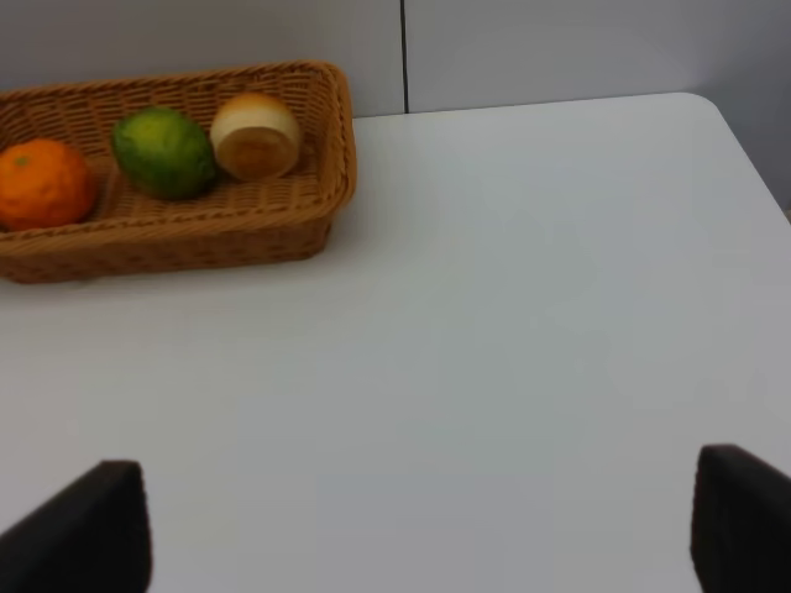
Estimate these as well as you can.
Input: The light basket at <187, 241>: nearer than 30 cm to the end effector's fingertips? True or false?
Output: False.
